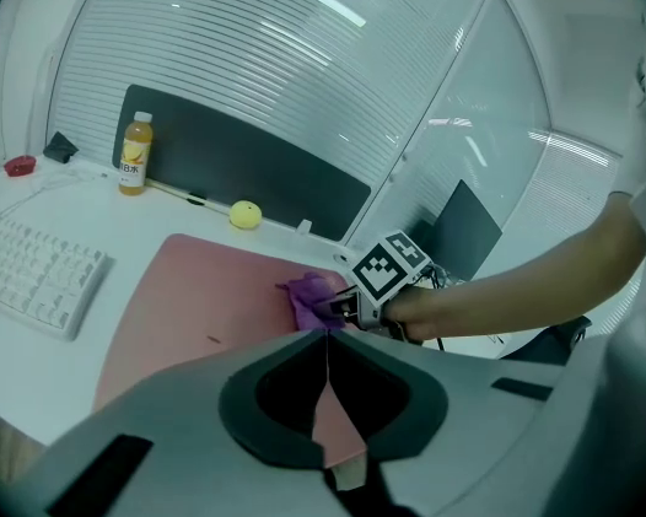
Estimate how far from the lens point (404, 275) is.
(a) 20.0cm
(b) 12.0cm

a

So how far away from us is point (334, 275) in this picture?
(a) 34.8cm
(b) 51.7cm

b

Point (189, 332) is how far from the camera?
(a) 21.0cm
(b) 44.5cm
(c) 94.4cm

a

